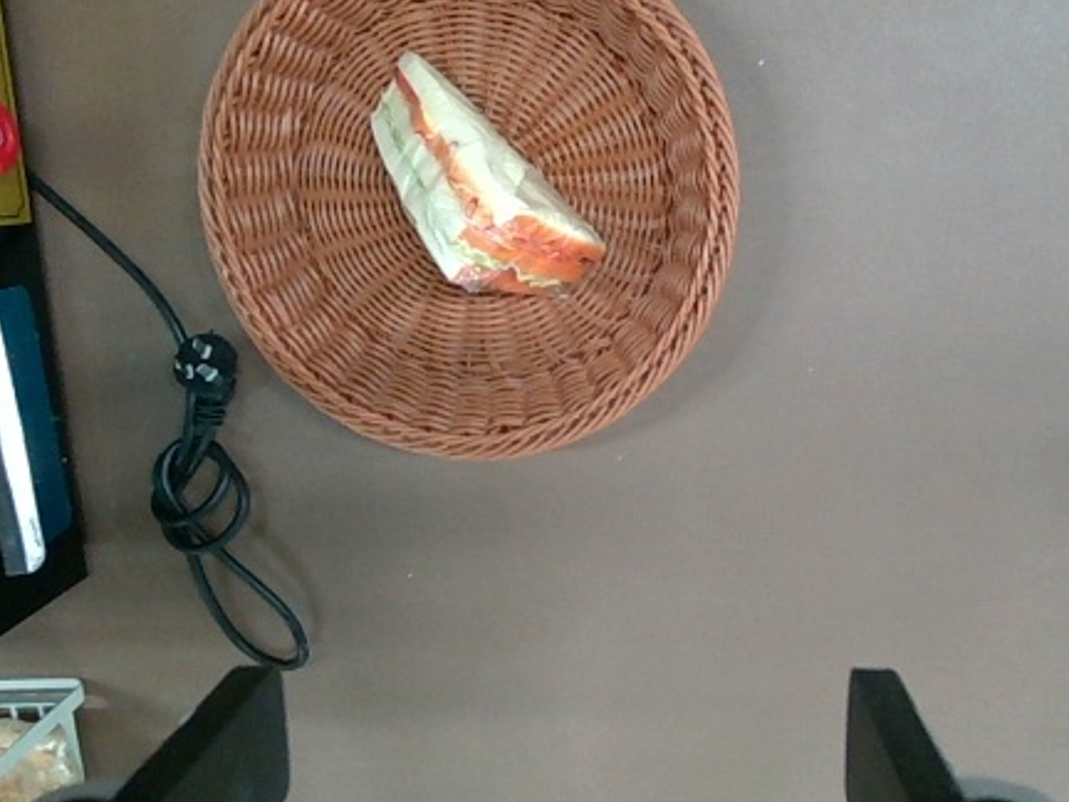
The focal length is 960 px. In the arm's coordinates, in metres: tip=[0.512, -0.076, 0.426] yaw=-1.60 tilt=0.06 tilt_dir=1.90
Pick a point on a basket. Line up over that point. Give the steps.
Basket: at (535, 18)
Going straight down, the gripper lands at: (656, 347)
Gap right in the image ≈ -0.067 m
Gap up in the image ≈ 0.178 m
Image right, in the arm's axes = (cos(yaw), sin(yaw)) = (cos(-1.60), sin(-1.60)) = (-0.029, -1.000)
Image up, in the arm's axes = (-sin(yaw), cos(yaw)) = (1.000, -0.029)
Move = gap right · image right + gap up · image up = -0.067 · (-0.029, -1.000) + 0.178 · (1.000, -0.029) = (0.180, 0.062) m
Goal = tip + move = (0.512, -0.076) + (0.180, 0.062) = (0.692, -0.014) m
Distance to move = √(0.180² + 0.062²) = 0.190 m
Already lined up (within 0.02 m)? 0.190 ≥ 0.02, so no
